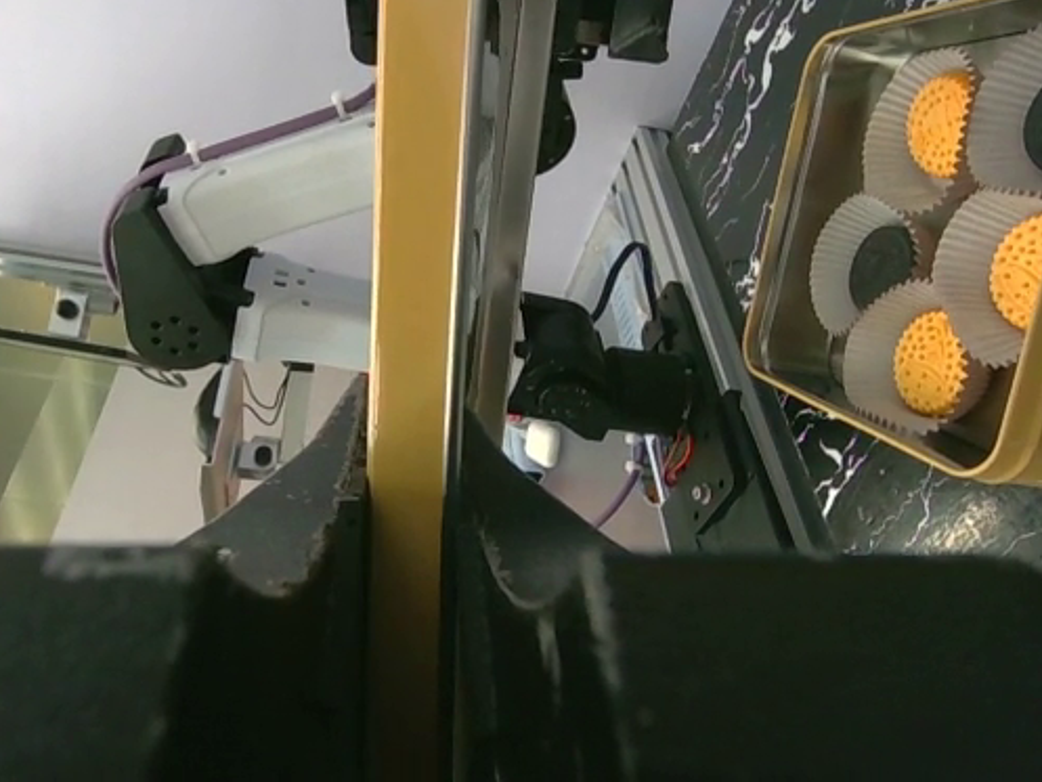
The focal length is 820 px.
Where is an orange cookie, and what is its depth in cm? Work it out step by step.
Position in the image: (1022, 258)
Opposite edges: (1004, 315), (1034, 214)
Span in the image = √((1034 - 1004)² + (315 - 214)²) = 105 px
True span ≈ 4.1 cm
Depth = focal length · true span / span in the image = 820 · 4.1 / 105 = 32.0 cm
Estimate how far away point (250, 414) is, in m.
1.04
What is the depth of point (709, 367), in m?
0.60
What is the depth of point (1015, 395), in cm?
27.4
